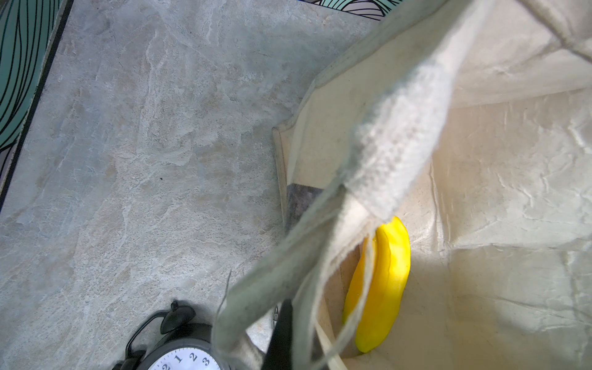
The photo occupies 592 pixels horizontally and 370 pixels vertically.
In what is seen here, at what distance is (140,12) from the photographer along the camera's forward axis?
0.340 m

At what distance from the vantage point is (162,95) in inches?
12.42

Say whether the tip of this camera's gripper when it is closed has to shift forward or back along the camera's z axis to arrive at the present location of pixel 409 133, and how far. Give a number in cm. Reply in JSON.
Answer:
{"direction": "back", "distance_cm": 4.3}

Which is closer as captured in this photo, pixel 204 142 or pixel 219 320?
pixel 219 320

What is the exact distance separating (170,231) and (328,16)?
47.5 cm

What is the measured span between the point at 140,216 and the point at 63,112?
174 millimetres

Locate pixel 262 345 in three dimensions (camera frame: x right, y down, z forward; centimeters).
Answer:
(-3.7, 18.6, 26.5)

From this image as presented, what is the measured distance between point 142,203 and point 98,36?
0.850 feet

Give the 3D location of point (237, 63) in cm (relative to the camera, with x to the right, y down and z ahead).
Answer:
(-9.2, -20.2, 35.5)

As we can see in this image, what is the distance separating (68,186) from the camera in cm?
26.2

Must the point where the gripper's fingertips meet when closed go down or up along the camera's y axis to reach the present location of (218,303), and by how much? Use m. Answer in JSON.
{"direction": "down", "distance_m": 0.085}

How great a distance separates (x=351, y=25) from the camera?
43.4cm

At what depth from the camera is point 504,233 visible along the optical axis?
0.243 meters

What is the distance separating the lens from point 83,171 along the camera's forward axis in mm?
270

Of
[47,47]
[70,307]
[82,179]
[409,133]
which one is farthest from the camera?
[47,47]

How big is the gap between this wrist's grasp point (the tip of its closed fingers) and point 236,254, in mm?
206

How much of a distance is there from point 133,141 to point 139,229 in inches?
4.58

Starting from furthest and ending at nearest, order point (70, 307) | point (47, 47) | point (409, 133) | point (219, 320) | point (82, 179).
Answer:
point (47, 47) → point (82, 179) → point (70, 307) → point (219, 320) → point (409, 133)

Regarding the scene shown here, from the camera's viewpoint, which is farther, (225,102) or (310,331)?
(225,102)

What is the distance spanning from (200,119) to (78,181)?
17.0 centimetres

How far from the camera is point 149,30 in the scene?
13.21 inches

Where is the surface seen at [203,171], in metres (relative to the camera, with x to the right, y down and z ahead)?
(-0.128, -0.024, 0.300)

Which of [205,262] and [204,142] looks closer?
[205,262]

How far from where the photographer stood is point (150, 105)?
30.8cm

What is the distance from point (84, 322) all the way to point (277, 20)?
1.689ft

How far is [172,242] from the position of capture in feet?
0.889

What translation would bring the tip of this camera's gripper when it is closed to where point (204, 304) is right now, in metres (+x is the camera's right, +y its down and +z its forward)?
(-0.109, 0.084, 0.168)
